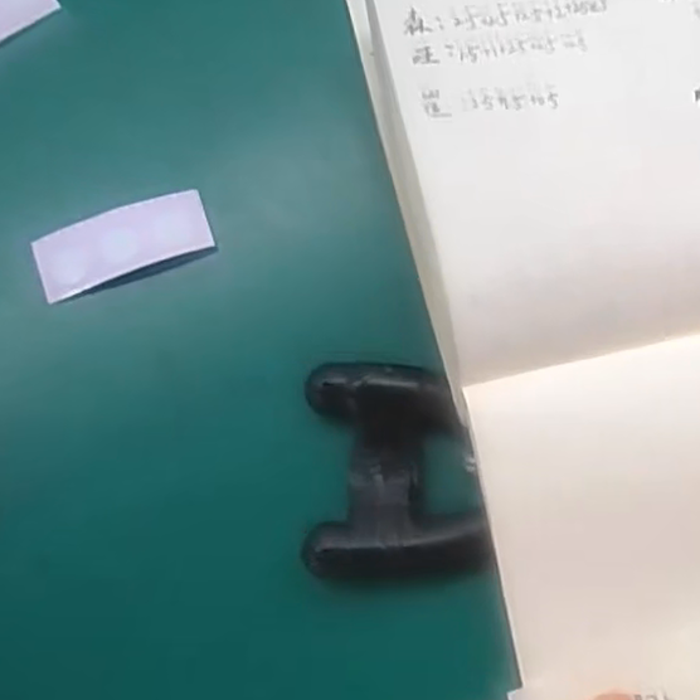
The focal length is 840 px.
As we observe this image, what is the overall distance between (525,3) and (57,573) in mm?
191

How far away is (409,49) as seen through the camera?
18.6 cm

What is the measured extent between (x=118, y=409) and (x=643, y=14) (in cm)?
18.1

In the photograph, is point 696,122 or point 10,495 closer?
point 696,122

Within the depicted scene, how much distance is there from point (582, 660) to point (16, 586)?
0.145 metres

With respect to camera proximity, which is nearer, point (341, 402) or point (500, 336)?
point (500, 336)

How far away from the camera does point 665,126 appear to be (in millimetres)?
192

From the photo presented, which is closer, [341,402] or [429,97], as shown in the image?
[429,97]

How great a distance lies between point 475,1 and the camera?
0.625ft

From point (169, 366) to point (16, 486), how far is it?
51 mm

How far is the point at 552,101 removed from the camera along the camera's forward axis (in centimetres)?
19.0

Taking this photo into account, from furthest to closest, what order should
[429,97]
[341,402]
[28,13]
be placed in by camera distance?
[28,13] > [341,402] > [429,97]

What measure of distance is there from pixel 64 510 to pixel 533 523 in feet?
0.425

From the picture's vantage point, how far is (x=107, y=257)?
0.223 metres

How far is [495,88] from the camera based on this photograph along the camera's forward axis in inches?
7.41

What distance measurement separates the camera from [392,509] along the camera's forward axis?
207 millimetres

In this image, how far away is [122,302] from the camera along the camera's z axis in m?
0.252

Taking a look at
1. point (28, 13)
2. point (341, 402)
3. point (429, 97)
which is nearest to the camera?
point (429, 97)

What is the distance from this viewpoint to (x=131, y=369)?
0.836ft

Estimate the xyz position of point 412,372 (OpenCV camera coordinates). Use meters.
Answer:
(0.016, 0.005, 0.210)

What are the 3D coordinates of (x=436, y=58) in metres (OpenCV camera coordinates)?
(0.020, -0.067, 0.187)

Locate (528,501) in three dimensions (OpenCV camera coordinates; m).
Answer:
(0.041, 0.035, 0.195)
